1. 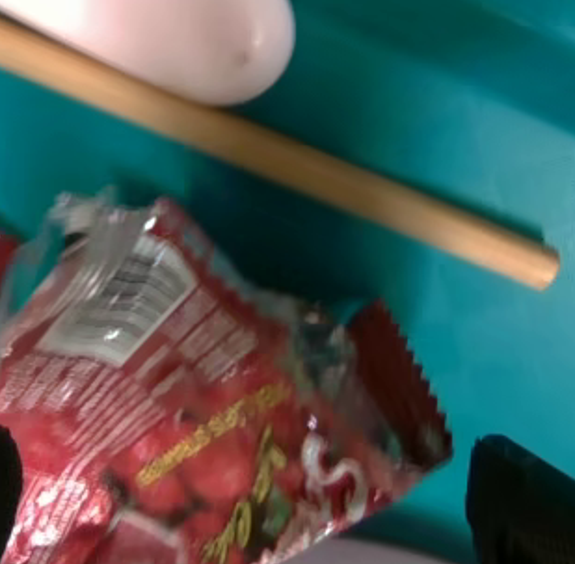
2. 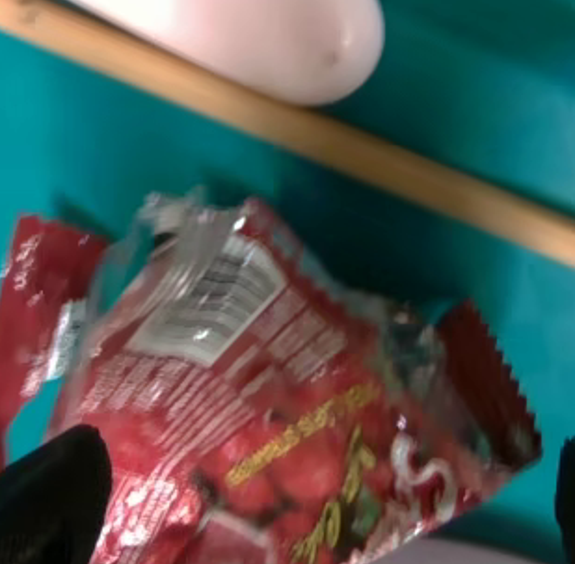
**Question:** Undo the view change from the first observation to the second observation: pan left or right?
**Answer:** Right

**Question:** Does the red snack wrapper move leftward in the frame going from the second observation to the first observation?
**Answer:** Yes

